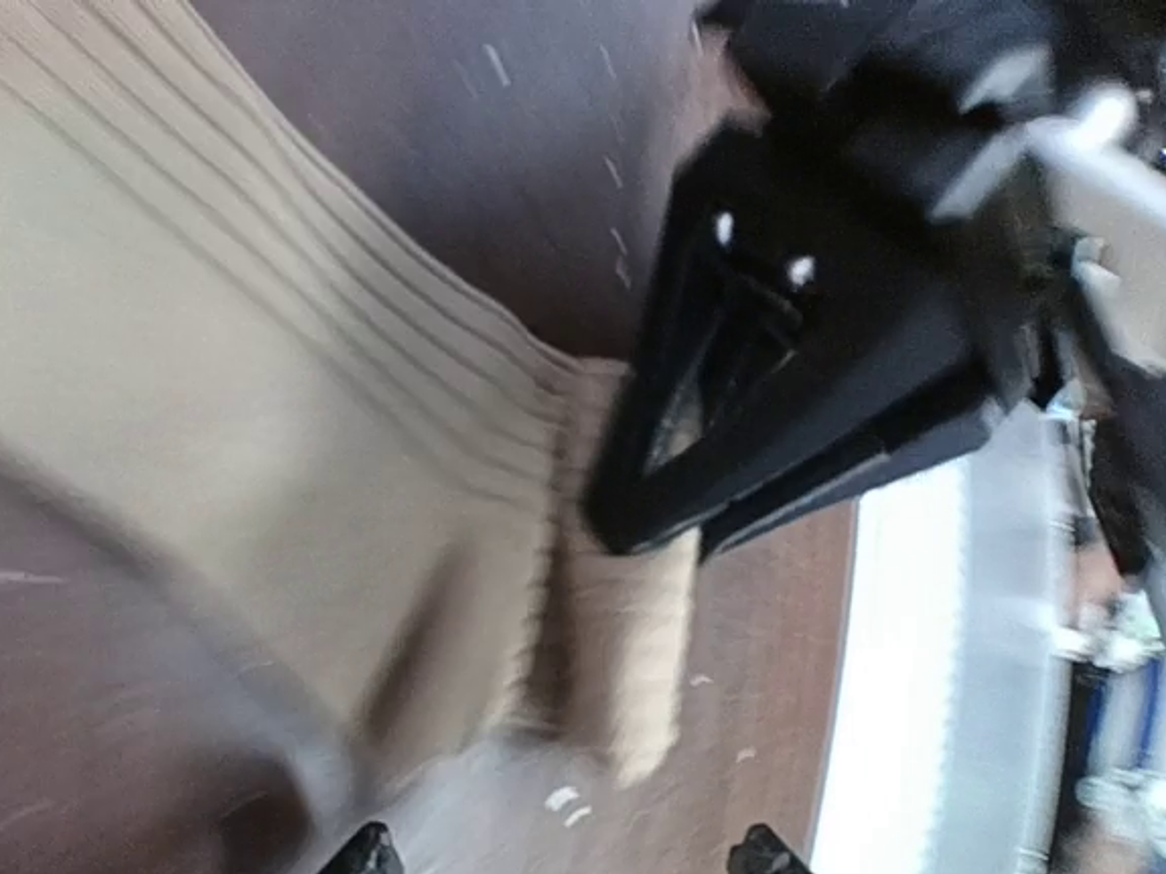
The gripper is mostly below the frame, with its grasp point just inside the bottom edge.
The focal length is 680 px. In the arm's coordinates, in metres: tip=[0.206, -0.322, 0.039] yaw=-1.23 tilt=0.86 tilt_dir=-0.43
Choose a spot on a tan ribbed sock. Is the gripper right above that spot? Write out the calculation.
Tan ribbed sock: at (163, 313)
Going straight down, the gripper lands at: (446, 805)
Offset right in the image ≈ -0.058 m
Offset up in the image ≈ 0.084 m
Image right, in the arm's axes = (cos(yaw), sin(yaw)) = (cos(-1.23), sin(-1.23)) = (0.334, -0.942)
Image up, in the arm's axes = (-sin(yaw), cos(yaw)) = (0.942, 0.334)
Move = offset right · image right + offset up · image up = -0.058 · (0.334, -0.942) + 0.084 · (0.942, 0.334) = (0.060, 0.083) m
Goal = tip + move = (0.206, -0.322) + (0.060, 0.083) = (0.266, -0.239) m
Distance to move = √(0.060² + 0.083²) = 0.102 m
Lined up (within 0.02 m)? 0.102 ≥ 0.02, so no
